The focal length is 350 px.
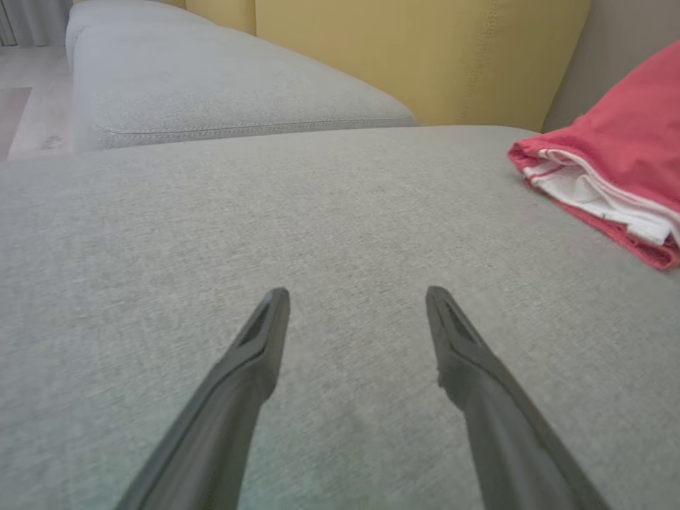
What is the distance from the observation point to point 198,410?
0.067 meters

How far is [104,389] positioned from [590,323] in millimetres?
214

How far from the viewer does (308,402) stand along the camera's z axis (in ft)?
0.385

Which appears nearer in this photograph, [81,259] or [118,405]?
[118,405]

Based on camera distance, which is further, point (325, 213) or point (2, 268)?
point (325, 213)

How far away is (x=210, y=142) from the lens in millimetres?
307

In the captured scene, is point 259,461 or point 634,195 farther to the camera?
point 634,195

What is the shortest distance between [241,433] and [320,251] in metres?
0.118

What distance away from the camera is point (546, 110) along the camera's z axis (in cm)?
77.9

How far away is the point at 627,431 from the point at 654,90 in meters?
0.283

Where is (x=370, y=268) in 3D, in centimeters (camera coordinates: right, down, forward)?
(1.6, 0.7, 17.6)

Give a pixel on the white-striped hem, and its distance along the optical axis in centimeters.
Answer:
(610, 205), 25.3 centimeters

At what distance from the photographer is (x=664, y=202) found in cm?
23.8

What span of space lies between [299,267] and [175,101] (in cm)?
44.2

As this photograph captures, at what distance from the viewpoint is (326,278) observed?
166 mm

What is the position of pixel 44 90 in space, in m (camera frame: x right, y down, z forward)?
(-1.377, -0.771, 1.654)

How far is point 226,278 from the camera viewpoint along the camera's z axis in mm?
158

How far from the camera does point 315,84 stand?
64.5 cm
